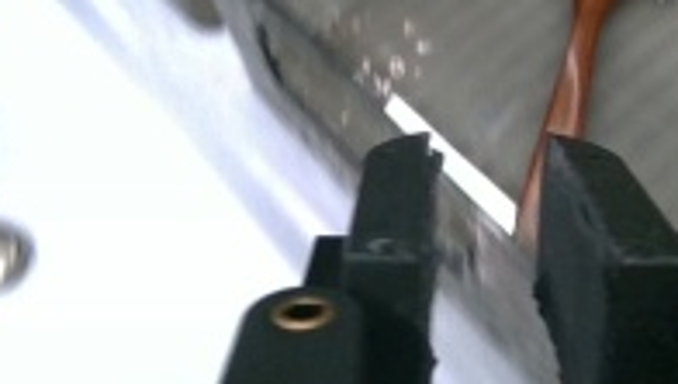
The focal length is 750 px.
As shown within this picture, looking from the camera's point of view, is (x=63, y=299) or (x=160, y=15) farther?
(x=160, y=15)

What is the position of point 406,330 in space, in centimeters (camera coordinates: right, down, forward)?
(0.7, 1.3, 7.3)

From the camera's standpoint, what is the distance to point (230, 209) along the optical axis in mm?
242

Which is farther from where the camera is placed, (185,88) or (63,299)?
(185,88)

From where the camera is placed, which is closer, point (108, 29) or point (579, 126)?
point (579, 126)

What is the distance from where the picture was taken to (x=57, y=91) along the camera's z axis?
278mm

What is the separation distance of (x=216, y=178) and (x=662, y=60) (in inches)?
5.97

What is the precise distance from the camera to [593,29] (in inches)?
9.39

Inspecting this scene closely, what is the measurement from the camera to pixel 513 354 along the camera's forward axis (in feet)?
0.652

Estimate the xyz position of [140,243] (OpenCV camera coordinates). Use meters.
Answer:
(-0.061, 0.016, 0.243)

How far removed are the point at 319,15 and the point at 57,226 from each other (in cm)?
11.4

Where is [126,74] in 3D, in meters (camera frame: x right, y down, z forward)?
(-0.076, -0.043, 0.277)

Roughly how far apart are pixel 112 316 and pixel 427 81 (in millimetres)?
123

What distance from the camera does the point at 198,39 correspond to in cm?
27.8

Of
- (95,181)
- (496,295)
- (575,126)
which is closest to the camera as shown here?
(496,295)

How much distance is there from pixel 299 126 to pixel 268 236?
0.036m

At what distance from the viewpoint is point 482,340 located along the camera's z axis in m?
0.207

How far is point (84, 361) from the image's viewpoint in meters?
0.228

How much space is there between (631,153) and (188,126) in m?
0.146

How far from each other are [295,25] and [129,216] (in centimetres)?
10.5

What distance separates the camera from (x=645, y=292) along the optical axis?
0.068 m

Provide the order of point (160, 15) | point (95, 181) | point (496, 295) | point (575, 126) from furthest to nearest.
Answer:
point (160, 15), point (95, 181), point (575, 126), point (496, 295)

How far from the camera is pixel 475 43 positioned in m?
0.255
